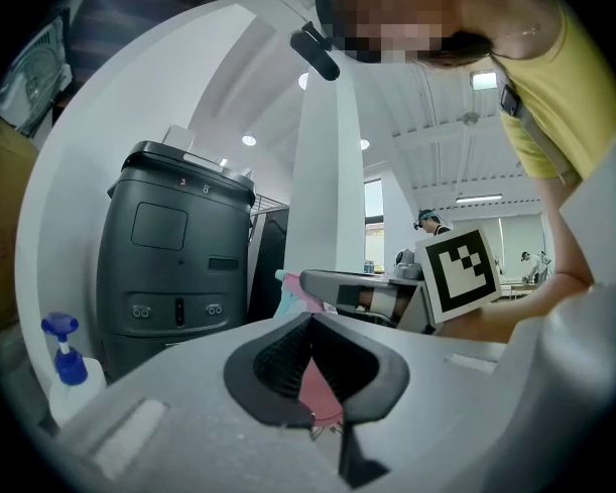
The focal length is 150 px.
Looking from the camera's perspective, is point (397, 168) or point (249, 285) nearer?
point (249, 285)

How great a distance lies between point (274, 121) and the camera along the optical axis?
151.19 inches

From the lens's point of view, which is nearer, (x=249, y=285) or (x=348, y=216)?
(x=348, y=216)

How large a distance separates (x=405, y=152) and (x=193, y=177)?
289.7 centimetres

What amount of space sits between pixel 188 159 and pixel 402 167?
9.767 ft

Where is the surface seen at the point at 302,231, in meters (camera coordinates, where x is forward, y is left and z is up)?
(0.540, 0.018, 0.054)

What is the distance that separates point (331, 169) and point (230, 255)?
47.0 cm

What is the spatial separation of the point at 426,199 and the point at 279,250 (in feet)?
14.640

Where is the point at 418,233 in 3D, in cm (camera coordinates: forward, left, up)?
(417.7, -349.4, 39.1)

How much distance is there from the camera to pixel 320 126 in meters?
0.545

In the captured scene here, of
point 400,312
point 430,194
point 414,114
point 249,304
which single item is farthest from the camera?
point 430,194

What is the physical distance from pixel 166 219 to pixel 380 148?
2.506m

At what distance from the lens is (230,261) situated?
1.710 ft

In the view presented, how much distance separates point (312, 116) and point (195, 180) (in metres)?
0.598

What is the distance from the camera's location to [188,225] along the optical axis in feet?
1.313

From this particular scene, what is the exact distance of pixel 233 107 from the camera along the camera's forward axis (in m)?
3.354

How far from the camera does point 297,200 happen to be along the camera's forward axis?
581 millimetres

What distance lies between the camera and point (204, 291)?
0.433m

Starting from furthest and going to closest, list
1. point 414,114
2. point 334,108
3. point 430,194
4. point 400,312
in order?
point 430,194
point 414,114
point 334,108
point 400,312

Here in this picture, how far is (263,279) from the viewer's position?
32.53 inches

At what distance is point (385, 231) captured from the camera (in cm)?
493.4

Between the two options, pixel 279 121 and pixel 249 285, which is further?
pixel 279 121

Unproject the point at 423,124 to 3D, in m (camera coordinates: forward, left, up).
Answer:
(1.408, -1.580, 1.644)
